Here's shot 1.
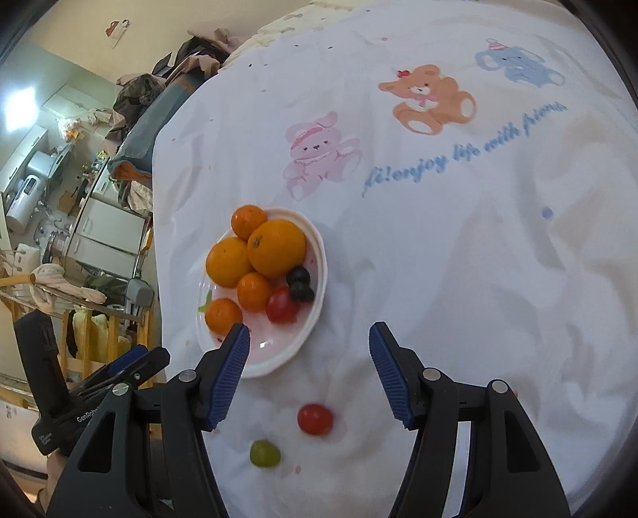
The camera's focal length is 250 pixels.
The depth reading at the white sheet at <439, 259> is 17 centimeters.
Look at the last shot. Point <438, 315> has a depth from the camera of 16 centimeters.
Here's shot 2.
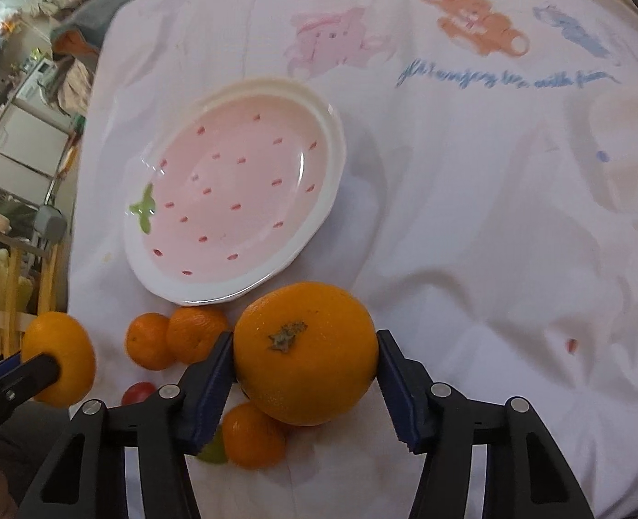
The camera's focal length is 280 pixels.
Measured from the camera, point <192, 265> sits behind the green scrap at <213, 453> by 6 centimeters.
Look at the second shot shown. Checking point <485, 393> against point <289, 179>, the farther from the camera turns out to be point <289, 179>.
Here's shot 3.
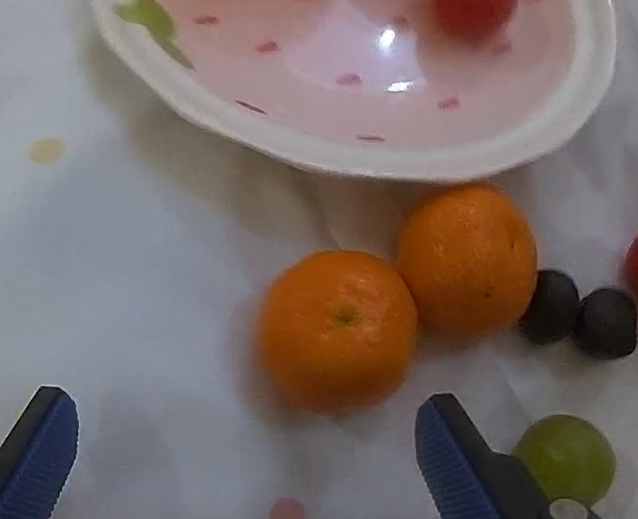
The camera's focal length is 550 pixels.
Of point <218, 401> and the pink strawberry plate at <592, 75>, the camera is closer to point <218, 401>.
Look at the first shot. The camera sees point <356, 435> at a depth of 16 centimeters.
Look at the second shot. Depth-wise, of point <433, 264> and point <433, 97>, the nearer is point <433, 264>.
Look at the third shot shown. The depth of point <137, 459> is 14 centimeters.
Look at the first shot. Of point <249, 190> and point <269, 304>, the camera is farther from point <249, 190>.
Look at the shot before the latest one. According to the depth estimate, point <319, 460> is 13 centimeters from the camera.
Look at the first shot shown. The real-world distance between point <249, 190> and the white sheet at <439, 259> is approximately 28 centimeters.
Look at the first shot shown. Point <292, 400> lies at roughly 21 centimeters from the camera.
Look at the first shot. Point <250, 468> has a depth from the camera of 20 centimeters.
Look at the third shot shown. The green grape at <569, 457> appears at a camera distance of 14 centimeters.
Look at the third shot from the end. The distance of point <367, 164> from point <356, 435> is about 26 centimeters.
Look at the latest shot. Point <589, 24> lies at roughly 18 centimeters from the camera.
